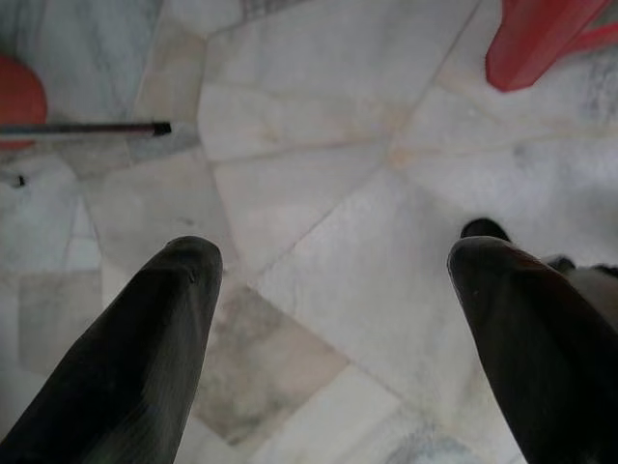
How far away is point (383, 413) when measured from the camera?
671 mm

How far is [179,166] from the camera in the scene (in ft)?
2.461

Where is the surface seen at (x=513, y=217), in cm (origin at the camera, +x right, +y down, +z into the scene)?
(31.4, -2.0, 59.6)

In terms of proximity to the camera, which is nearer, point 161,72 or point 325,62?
point 325,62

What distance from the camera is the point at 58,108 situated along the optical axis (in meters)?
0.844

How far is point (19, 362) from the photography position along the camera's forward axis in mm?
938

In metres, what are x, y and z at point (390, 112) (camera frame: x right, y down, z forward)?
(0.130, -0.192, 0.631)

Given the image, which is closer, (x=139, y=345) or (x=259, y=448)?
(x=139, y=345)

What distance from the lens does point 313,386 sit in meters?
0.704

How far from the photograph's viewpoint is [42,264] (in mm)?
890

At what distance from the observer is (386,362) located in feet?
2.174

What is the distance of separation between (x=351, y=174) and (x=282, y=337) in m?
0.323

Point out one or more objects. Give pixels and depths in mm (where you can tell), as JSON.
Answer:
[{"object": "thin dark rod", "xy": [82, 129]}, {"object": "marble floor", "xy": [319, 155], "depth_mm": 669}]

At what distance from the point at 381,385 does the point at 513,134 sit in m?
0.462

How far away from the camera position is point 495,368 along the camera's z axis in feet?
0.262

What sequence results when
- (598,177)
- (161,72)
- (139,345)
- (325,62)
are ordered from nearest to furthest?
1. (139,345)
2. (598,177)
3. (325,62)
4. (161,72)

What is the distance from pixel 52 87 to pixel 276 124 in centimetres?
54.8

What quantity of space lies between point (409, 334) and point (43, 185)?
2.788ft
